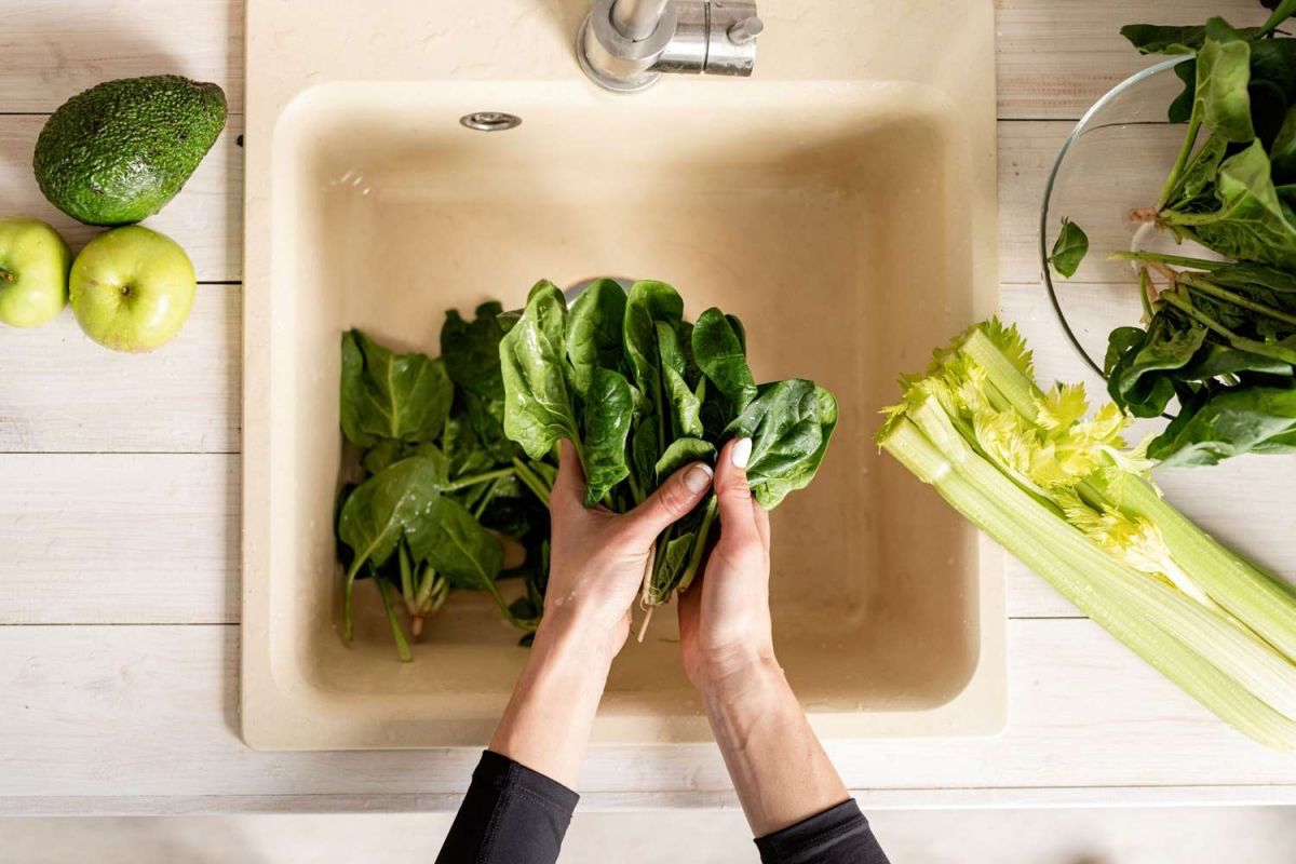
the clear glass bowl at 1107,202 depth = 74.0 centimeters
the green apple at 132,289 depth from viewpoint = 70.9 centimeters
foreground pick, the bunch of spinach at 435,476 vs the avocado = the avocado
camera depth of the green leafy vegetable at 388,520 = 81.3 centimeters
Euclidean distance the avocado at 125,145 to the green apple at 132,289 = 8.6 centimeters
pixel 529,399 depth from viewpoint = 72.8 centimeters
